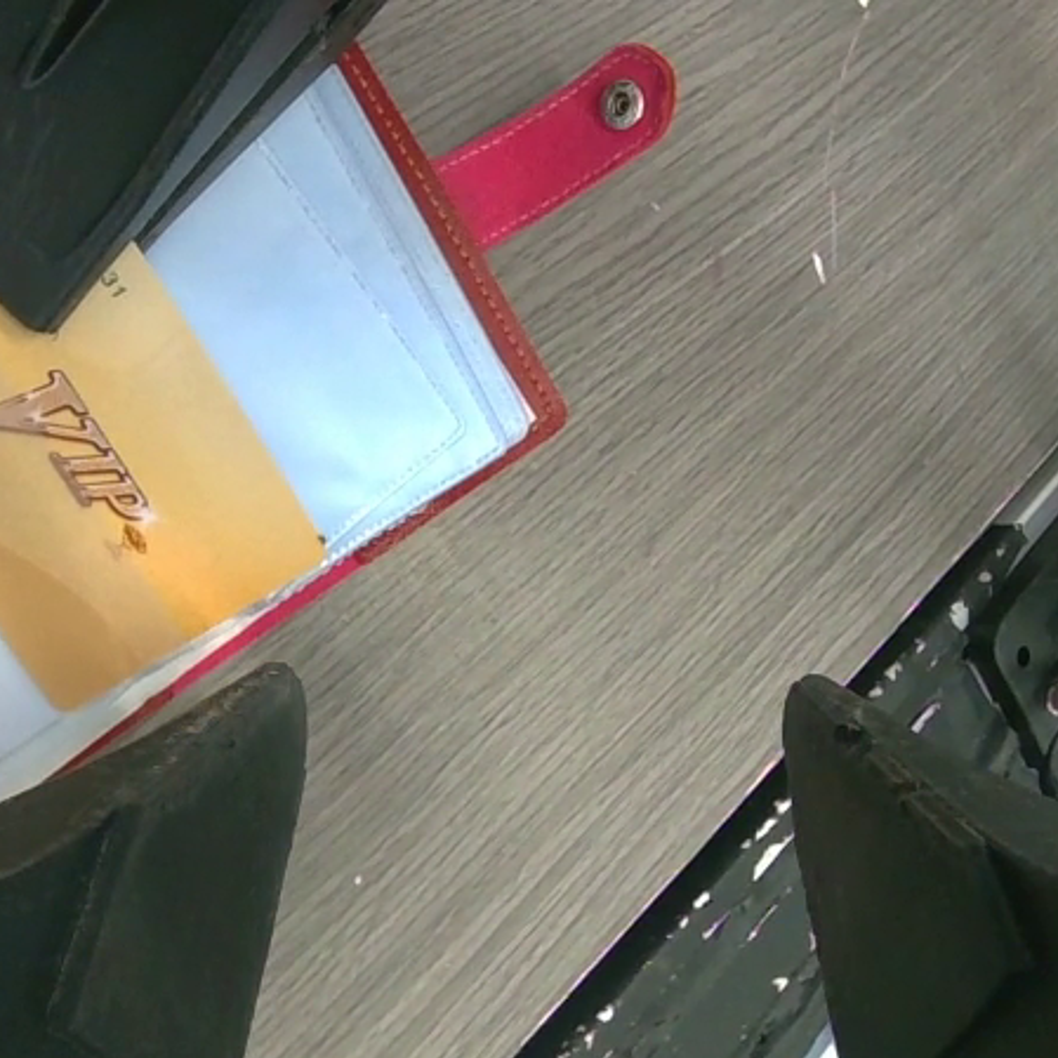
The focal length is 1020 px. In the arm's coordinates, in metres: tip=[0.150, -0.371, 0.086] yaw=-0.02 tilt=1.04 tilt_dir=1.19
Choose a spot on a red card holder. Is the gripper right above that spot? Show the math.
Red card holder: at (533, 163)
Going straight down, the gripper lands at: (369, 676)
Gap right in the picture: about 0.030 m
Gap up in the picture: about 0.110 m
Picture right, in the arm's axes = (cos(yaw), sin(yaw)) = (cos(-0.02), sin(-0.02)) = (1.000, -0.020)
Picture up, in the arm's axes = (-sin(yaw), cos(yaw)) = (0.020, 1.000)
Move = gap right * picture right + gap up * picture up = 0.030 * (1.000, -0.020) + 0.110 * (0.020, 1.000) = (0.032, 0.109) m
Target = tip + move = (0.150, -0.371) + (0.032, 0.109) = (0.182, -0.262) m
Distance to move = sqrt(0.032^2 + 0.109^2) = 0.114 m
Lined up (within 0.02 m)? 0.114 >= 0.02, so no
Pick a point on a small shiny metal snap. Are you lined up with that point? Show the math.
Small shiny metal snap: at (623, 95)
Going straight down, the gripper lands at: (369, 676)
Gap right in the picture: about 0.040 m
Gap up in the picture: about 0.119 m
Picture right, in the arm's axes = (cos(yaw), sin(yaw)) = (cos(-0.02), sin(-0.02)) = (1.000, -0.020)
Picture up, in the arm's axes = (-sin(yaw), cos(yaw)) = (0.020, 1.000)
Move = gap right * picture right + gap up * picture up = 0.040 * (1.000, -0.020) + 0.119 * (0.020, 1.000) = (0.042, 0.118) m
Target = tip + move = (0.150, -0.371) + (0.042, 0.118) = (0.192, -0.253) m
Distance to move = sqrt(0.042^2 + 0.118^2) = 0.125 m
Lined up (within 0.02 m)? 0.125 >= 0.02, so no
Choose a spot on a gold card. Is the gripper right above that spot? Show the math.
Gold card: at (76, 460)
Going straight down, the gripper lands at: (369, 676)
Gap right in the picture: about -0.058 m
Gap up in the picture: about 0.038 m
Picture right, in the arm's axes = (cos(yaw), sin(yaw)) = (cos(-0.02), sin(-0.02)) = (1.000, -0.020)
Picture up, in the arm's axes = (-sin(yaw), cos(yaw)) = (0.020, 1.000)
Move = gap right * picture right + gap up * picture up = -0.058 * (1.000, -0.020) + 0.038 * (0.020, 1.000) = (-0.057, 0.039) m
Target = tip + move = (0.150, -0.371) + (-0.057, 0.039) = (0.093, -0.332) m
Distance to move = sqrt((-0.057)^2 + 0.039^2) = 0.069 m
Lined up (within 0.02 m)? 0.069 >= 0.02, so no
